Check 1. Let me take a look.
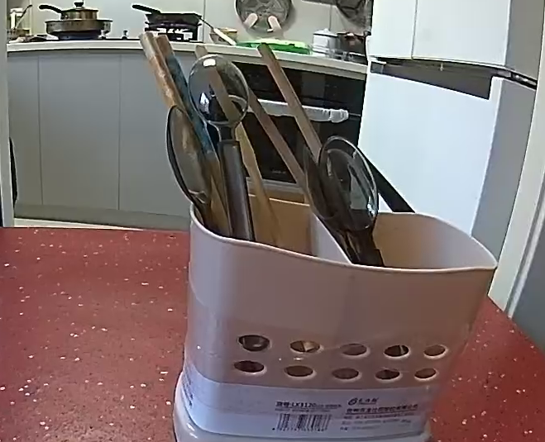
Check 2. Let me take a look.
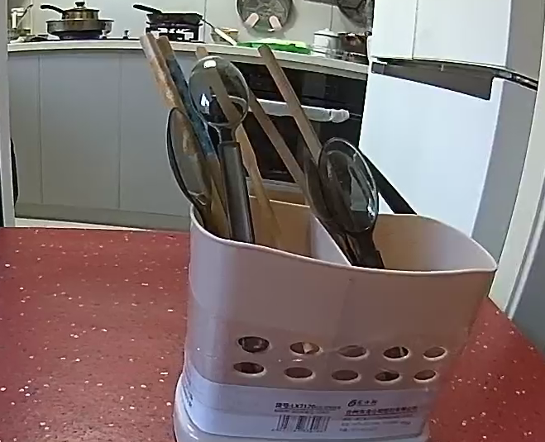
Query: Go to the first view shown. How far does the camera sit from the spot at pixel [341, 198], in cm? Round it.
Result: 27 cm
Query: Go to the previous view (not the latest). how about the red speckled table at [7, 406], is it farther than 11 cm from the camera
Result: Yes
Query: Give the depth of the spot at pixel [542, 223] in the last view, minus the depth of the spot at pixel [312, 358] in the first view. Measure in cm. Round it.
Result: 27 cm
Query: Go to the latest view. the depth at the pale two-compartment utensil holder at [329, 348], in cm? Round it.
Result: 23 cm
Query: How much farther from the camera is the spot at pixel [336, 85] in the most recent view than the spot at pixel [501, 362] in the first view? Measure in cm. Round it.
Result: 150 cm
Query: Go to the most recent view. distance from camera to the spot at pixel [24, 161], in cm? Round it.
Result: 197 cm
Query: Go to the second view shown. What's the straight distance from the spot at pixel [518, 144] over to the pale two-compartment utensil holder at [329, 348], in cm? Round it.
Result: 52 cm
